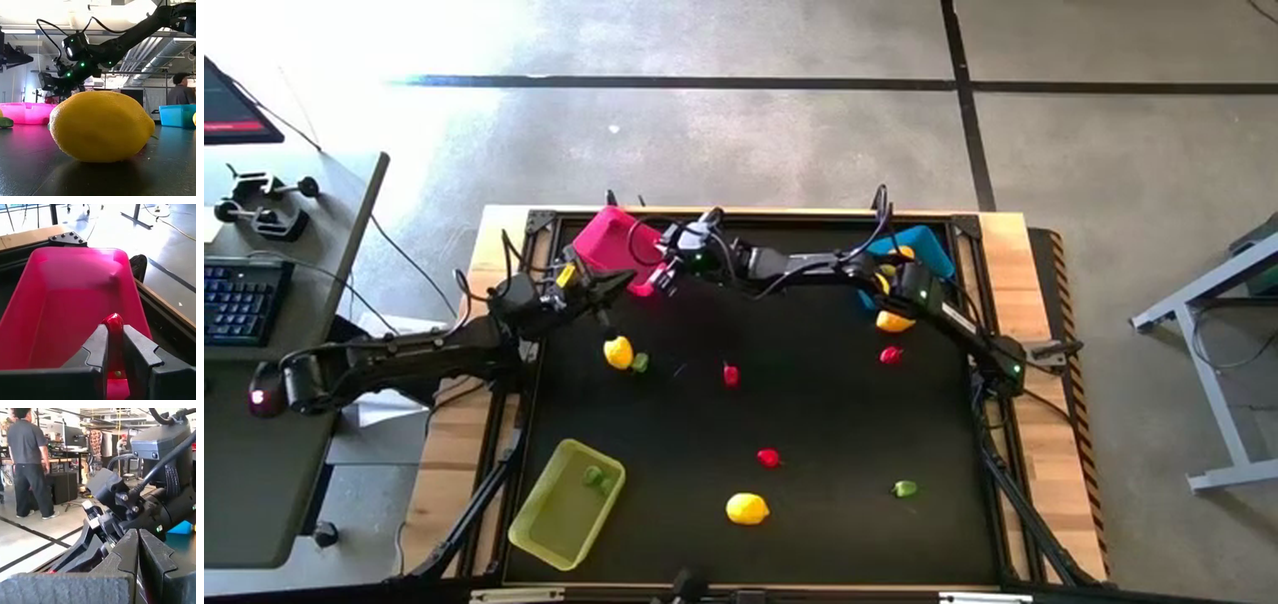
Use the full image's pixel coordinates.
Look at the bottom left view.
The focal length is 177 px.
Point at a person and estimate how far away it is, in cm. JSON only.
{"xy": [30, 457], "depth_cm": 223.4}
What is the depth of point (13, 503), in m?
3.270
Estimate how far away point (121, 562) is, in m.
0.065
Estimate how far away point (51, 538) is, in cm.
212.4
